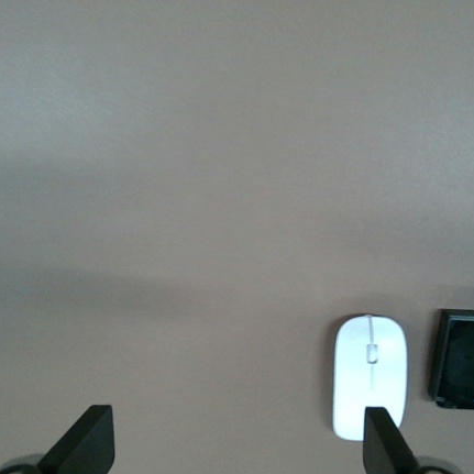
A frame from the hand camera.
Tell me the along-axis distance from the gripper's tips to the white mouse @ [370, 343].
6.7 inches
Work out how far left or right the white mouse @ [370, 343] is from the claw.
right 3.6 inches
